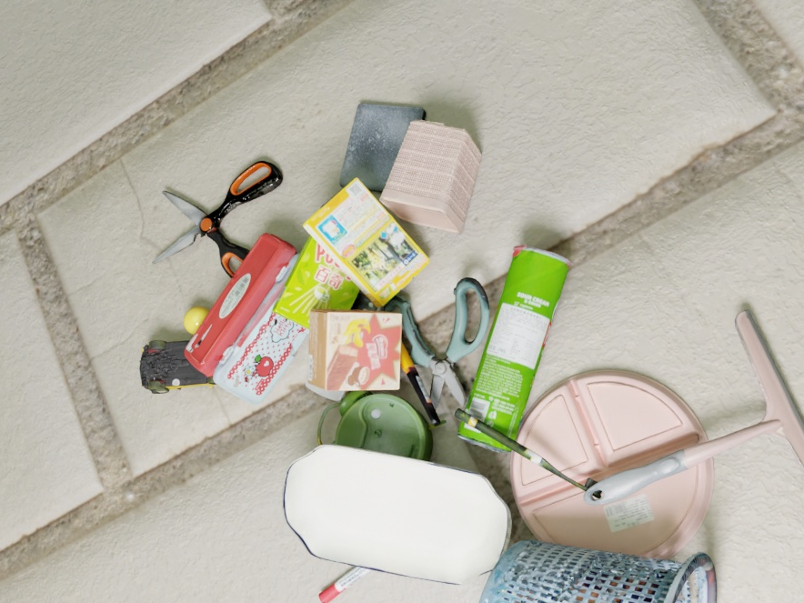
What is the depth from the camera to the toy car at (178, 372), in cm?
112.9
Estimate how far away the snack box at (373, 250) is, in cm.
103.0
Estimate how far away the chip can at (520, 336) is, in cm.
97.4
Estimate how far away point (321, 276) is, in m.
1.033
